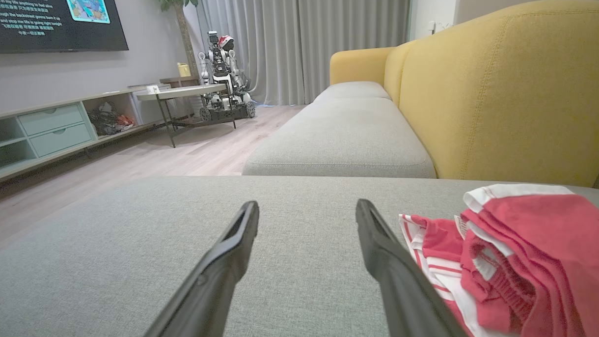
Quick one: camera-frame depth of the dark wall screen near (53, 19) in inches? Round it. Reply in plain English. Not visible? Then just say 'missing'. Approximately 77 inches.
